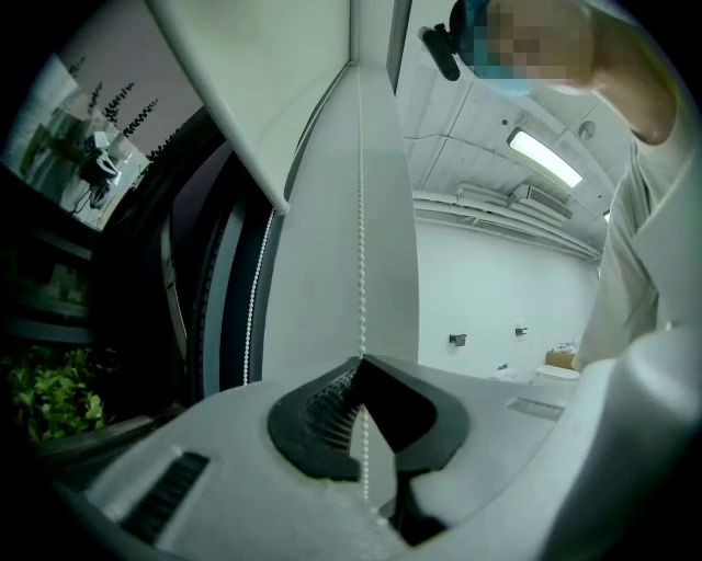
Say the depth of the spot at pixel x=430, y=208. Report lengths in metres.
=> approximately 1.630m
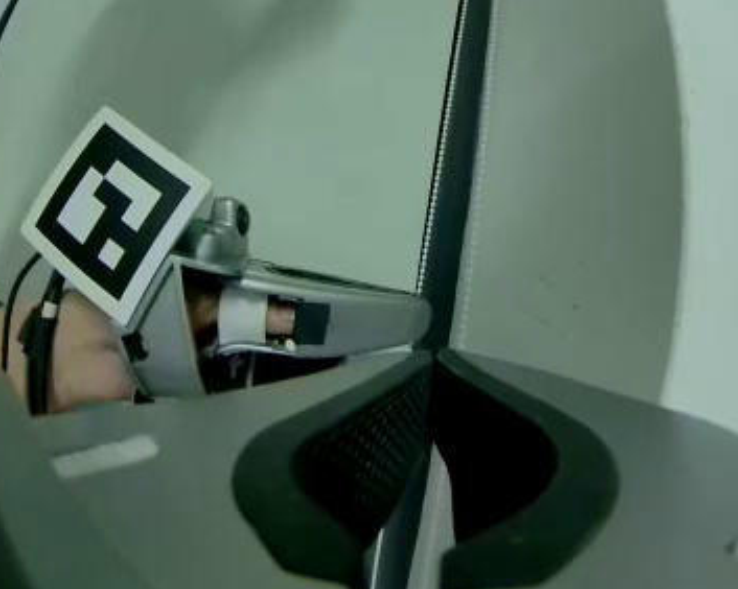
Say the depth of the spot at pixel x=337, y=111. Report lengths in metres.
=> approximately 0.255m
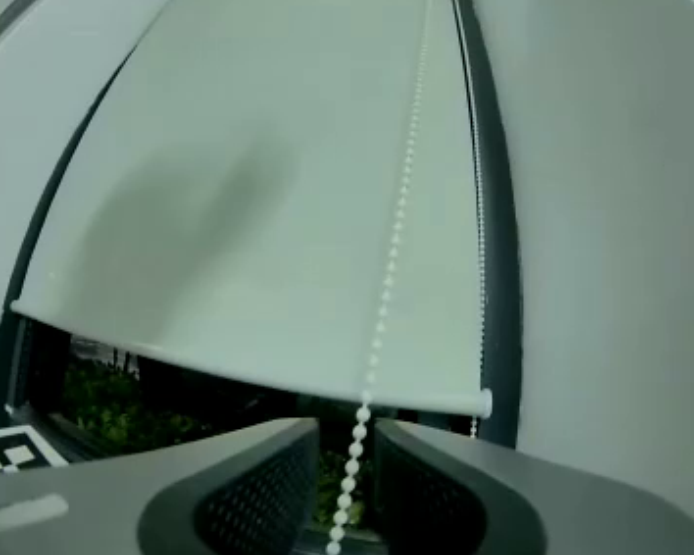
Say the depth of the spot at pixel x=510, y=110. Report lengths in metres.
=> approximately 0.272m
